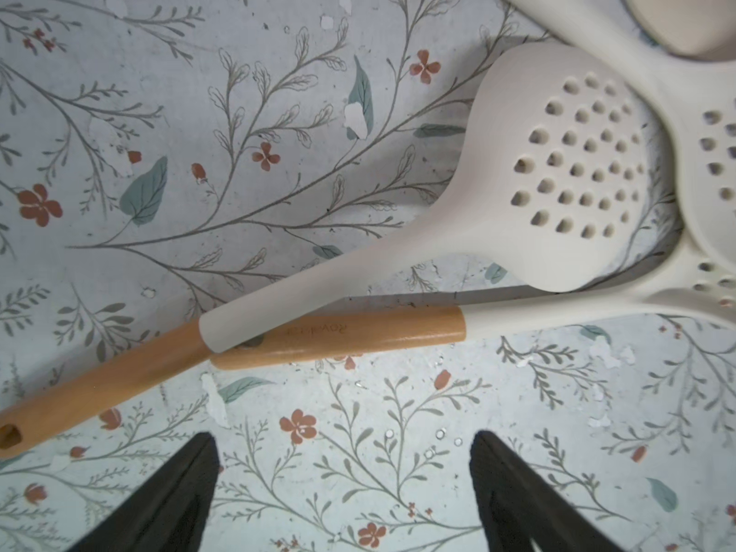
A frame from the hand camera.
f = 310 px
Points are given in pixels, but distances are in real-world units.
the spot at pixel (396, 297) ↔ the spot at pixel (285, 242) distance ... 6.2cm
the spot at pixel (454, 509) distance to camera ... 18.3cm
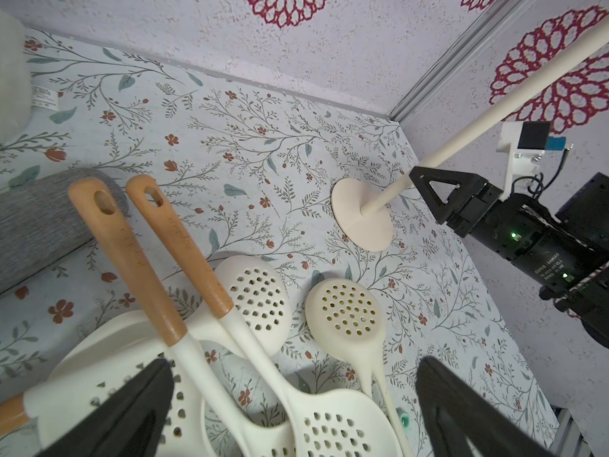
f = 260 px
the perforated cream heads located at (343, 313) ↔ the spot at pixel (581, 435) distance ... 62.2cm
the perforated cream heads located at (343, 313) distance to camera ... 30.0cm
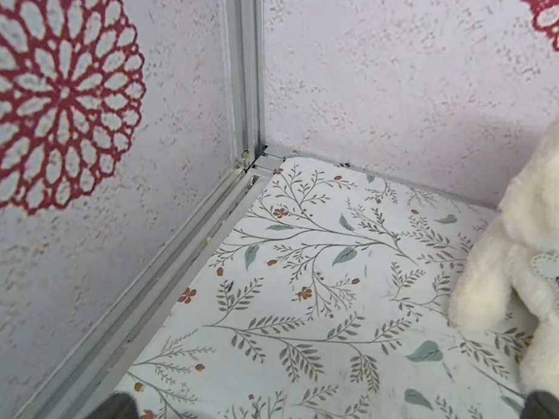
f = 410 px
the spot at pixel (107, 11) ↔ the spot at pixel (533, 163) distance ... 32.9cm
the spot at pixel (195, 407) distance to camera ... 31.7cm
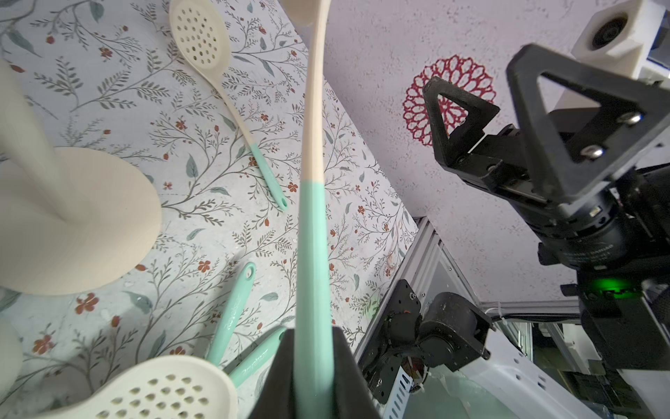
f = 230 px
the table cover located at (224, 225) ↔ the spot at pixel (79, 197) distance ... 14.1cm
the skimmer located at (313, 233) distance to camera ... 7.6cm
